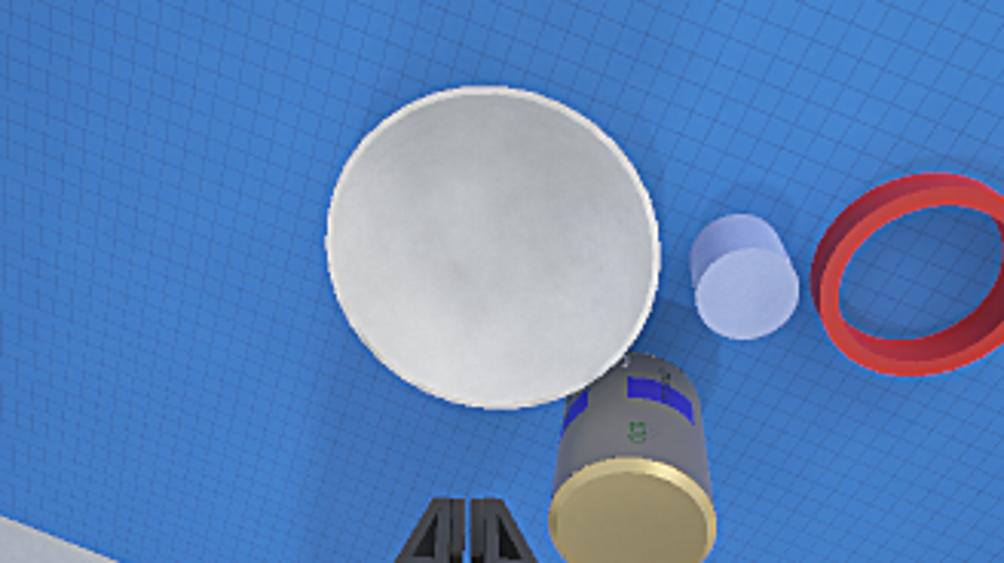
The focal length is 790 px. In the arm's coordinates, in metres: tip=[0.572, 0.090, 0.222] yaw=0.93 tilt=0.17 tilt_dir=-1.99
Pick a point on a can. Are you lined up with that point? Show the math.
Can: at (632, 478)
Where the gripper would land: (573, 156)
Offset right in the picture ≈ 0.040 m
Offset up in the picture ≈ -0.111 m
Picture right, in the arm's axes = (cos(yaw), sin(yaw)) = (cos(0.93), sin(0.93)) = (0.598, 0.802)
Picture up, in the arm's axes = (-sin(yaw), cos(yaw)) = (-0.802, 0.598)
Move = offset right × picture right + offset up × picture up = 0.040 × (0.598, 0.802) + (-0.111) × (-0.802, 0.598) = (0.113, -0.034) m
Target = tip + move = (0.572, 0.090) + (0.113, -0.034) = (0.685, 0.056) m
Distance to move = √(0.113² + (-0.034)²) = 0.118 m
Lined up (within 0.02 m)? 0.118 ≥ 0.02, so no
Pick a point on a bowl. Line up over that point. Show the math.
Bowl: at (494, 246)
Where the gripper would land: (573, 156)
Offset right in the picture ≈ -0.037 m
Offset up in the picture ≈ -0.050 m
Picture right, in the arm's axes = (cos(yaw), sin(yaw)) = (cos(0.93), sin(0.93)) = (0.598, 0.802)
Picture up, in the arm's axes = (-sin(yaw), cos(yaw)) = (-0.802, 0.598)
Move = offset right × picture right + offset up × picture up = -0.037 × (0.598, 0.802) + (-0.050) × (-0.802, 0.598) = (0.018, -0.060) m
Target = tip + move = (0.572, 0.090) + (0.018, -0.060) = (0.590, 0.030) m
Distance to move = √(0.018² + (-0.060)²) = 0.063 m
Already lined up (within 0.02 m)? 0.063 ≥ 0.02, so no
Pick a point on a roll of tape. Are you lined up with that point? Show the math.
Roll of tape: at (971, 328)
Where the gripper would land: (573, 156)
Offset right in the picture ≈ 0.196 m
Offset up in the picture ≈ -0.070 m
Picture right, in the arm's axes = (cos(yaw), sin(yaw)) = (cos(0.93), sin(0.93)) = (0.598, 0.802)
Picture up, in the arm's axes = (-sin(yaw), cos(yaw)) = (-0.802, 0.598)
Move = offset right × picture right + offset up × picture up = 0.196 × (0.598, 0.802) + (-0.070) × (-0.802, 0.598) = (0.173, 0.115) m
Target = tip + move = (0.572, 0.090) + (0.173, 0.115) = (0.745, 0.205) m
Distance to move = √(0.173² + 0.115²) = 0.208 m
Lined up (within 0.02 m)? 0.208 ≥ 0.02, so no
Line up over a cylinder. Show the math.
Cylinder: at (742, 276)
Where the gripper would land: (573, 156)
Offset right in the picture ≈ 0.079 m
Offset up in the picture ≈ -0.039 m
Picture right, in the arm's axes = (cos(yaw), sin(yaw)) = (cos(0.93), sin(0.93)) = (0.598, 0.802)
Picture up, in the arm's axes = (-sin(yaw), cos(yaw)) = (-0.802, 0.598)
Move = offset right × picture right + offset up × picture up = 0.079 × (0.598, 0.802) + (-0.039) × (-0.802, 0.598) = (0.079, 0.040) m
Target = tip + move = (0.572, 0.090) + (0.079, 0.040) = (0.651, 0.130) m
Distance to move = √(0.079² + 0.040²) = 0.089 m
Already lined up (within 0.02 m)? 0.089 ≥ 0.02, so no
